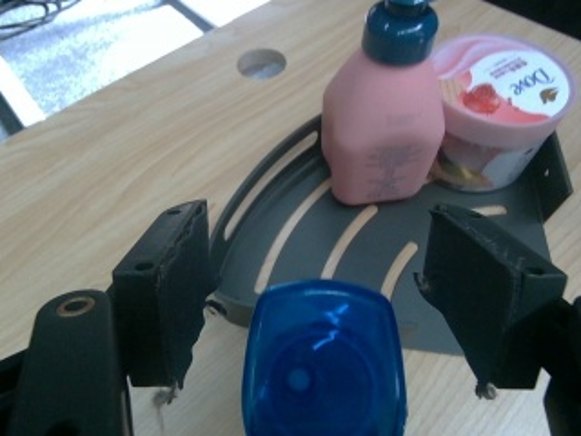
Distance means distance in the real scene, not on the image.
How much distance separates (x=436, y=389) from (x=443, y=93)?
0.604ft

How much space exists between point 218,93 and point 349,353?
1.109 feet

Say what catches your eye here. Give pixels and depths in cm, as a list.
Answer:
- pink-lidded tub (498, 104): 25.3 cm
- blue-capped bottle (384, 126): 22.8 cm

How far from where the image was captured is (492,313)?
0.256 feet

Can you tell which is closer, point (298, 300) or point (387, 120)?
point (298, 300)

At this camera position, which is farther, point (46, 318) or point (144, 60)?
point (144, 60)

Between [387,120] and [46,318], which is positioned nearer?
[46,318]

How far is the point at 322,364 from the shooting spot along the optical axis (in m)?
0.078

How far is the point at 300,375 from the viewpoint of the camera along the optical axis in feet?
0.253

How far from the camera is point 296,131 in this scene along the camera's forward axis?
290mm

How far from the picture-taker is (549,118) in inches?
9.64

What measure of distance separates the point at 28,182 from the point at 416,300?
31.6cm

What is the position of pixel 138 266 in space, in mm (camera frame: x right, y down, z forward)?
(-28, 9, 73)

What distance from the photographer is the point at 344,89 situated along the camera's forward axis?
0.767 feet

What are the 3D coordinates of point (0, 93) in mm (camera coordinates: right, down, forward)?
(-969, -416, 1291)

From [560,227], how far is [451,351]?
13.0cm

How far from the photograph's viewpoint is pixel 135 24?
151.8 cm

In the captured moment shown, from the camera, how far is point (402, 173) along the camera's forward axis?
26.3cm
